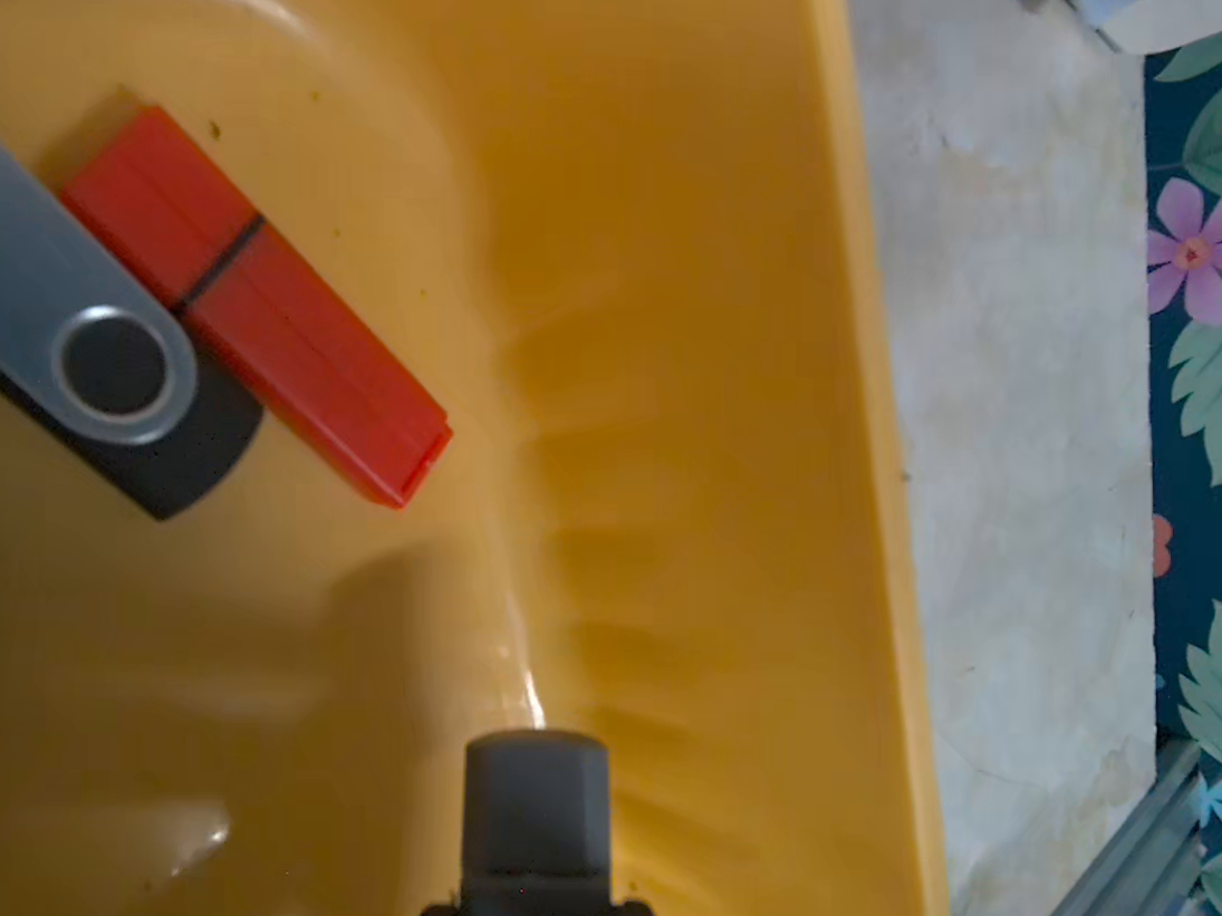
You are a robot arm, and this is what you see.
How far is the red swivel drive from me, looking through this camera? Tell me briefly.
Approximately 8.9 cm.
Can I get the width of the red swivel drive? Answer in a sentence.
I'd say 1.7 cm.
